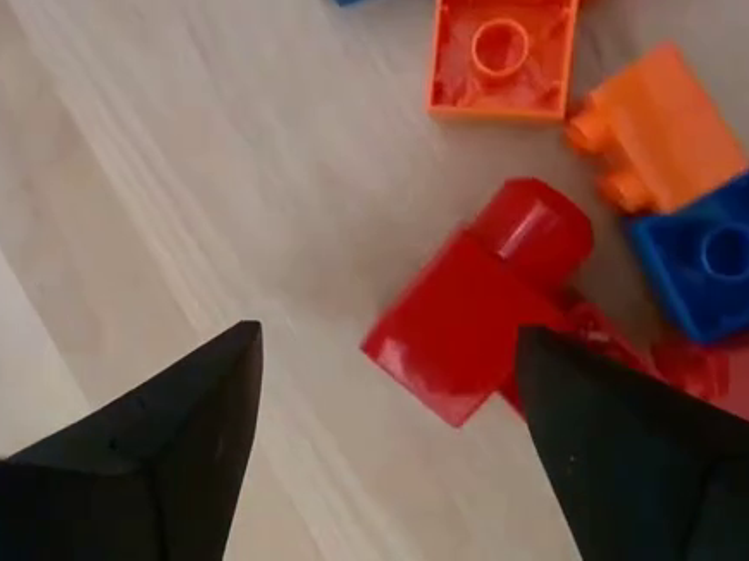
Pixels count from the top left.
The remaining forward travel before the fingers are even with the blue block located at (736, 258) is 0.02 m.
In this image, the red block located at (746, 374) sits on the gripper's right.
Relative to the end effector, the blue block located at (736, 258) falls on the right.
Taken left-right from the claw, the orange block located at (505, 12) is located 0.03 m right.
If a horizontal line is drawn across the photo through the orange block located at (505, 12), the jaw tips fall below it.
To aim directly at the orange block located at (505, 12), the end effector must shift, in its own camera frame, up.
